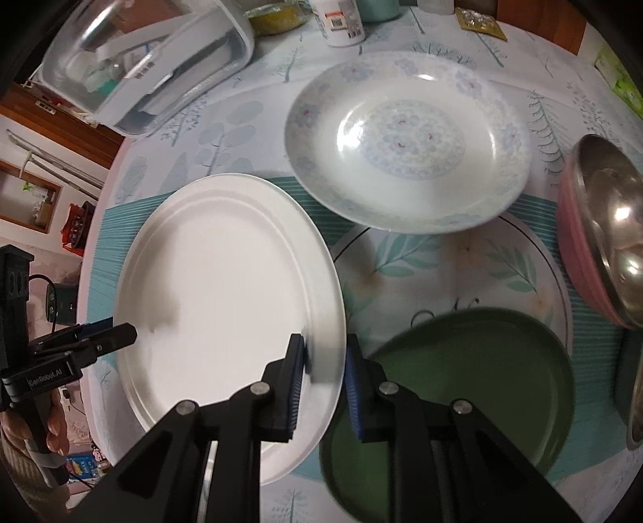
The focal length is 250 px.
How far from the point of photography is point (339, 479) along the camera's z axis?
4.84 inches

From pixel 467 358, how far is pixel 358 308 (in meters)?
0.07

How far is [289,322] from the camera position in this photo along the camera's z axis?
0.14 meters

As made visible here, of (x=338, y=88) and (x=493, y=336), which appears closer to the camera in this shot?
(x=493, y=336)

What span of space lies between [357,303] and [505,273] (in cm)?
10.0

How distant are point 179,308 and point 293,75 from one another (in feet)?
0.87

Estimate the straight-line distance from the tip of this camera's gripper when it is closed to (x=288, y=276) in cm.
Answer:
4.4

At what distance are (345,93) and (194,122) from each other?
20.2 centimetres

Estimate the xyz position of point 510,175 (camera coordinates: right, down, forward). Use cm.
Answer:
(12.4, -6.7, 11.6)

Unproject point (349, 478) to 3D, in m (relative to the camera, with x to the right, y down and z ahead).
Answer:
(0.018, 0.136, 0.124)

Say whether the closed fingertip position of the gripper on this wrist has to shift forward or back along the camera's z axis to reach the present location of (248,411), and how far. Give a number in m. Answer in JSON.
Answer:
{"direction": "back", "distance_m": 0.063}

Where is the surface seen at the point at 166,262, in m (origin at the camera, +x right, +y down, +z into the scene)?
(-0.135, -0.013, 0.182)

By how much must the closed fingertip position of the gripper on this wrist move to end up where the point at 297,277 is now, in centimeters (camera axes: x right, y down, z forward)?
(-1.5, -3.6, 0.7)

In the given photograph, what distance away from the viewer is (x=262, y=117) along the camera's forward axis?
20.3 centimetres

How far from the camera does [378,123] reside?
16.6 cm

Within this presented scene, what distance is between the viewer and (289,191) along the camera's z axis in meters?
0.18

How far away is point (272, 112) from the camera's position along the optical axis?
20.0cm

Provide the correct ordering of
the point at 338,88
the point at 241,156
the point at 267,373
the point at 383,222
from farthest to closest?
1. the point at 241,156
2. the point at 338,88
3. the point at 383,222
4. the point at 267,373

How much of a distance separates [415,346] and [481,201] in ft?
0.33

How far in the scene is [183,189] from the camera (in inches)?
6.77

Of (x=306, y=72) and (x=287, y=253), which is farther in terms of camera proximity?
(x=306, y=72)

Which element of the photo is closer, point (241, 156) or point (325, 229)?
point (325, 229)

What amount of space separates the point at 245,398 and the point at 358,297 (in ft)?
0.32

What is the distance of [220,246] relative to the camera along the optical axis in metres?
0.17

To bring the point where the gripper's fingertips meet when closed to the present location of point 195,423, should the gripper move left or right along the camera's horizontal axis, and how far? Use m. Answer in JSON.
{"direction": "left", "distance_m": 0.042}

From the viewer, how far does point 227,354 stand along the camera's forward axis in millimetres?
153

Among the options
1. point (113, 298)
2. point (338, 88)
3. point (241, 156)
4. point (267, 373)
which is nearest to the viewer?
point (267, 373)
